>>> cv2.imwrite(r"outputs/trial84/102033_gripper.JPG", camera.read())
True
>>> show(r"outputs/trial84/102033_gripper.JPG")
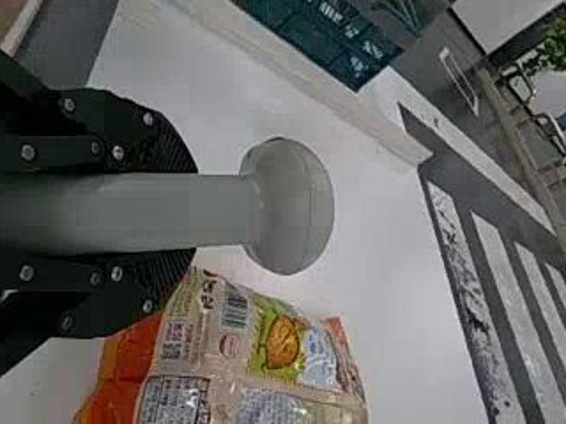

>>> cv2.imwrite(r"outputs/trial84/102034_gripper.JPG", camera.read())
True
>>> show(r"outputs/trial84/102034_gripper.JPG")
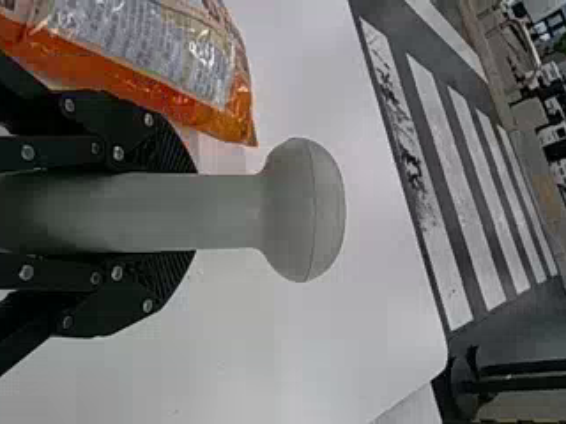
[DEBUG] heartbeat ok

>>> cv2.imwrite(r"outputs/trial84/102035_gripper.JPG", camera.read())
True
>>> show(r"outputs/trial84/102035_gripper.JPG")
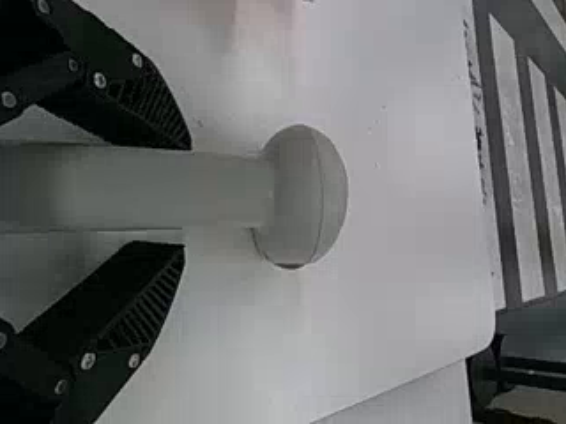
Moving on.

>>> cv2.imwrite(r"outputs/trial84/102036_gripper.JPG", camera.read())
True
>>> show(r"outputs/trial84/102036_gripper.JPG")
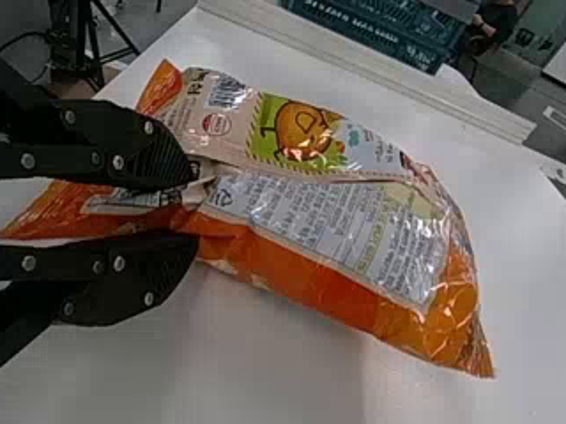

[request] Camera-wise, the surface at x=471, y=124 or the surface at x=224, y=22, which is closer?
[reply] The surface at x=224, y=22
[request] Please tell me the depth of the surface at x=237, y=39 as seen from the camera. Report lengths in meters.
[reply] 0.53m
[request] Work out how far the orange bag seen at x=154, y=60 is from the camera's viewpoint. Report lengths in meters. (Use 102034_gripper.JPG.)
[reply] 0.25m
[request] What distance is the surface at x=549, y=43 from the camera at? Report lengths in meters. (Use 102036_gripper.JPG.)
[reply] 7.84m
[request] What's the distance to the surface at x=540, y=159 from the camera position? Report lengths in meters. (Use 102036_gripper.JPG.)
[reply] 3.42m
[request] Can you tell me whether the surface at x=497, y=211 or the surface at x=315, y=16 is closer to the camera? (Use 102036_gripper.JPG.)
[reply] The surface at x=497, y=211
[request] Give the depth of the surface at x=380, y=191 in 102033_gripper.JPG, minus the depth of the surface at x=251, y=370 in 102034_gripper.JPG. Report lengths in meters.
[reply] 0.34m
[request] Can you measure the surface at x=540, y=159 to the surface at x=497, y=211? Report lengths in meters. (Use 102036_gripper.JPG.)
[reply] 3.74m
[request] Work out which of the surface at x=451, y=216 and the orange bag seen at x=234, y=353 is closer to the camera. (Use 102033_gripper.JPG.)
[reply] The orange bag seen at x=234, y=353
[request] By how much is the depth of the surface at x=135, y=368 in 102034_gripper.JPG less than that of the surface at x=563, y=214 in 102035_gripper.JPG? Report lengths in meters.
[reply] 3.37m
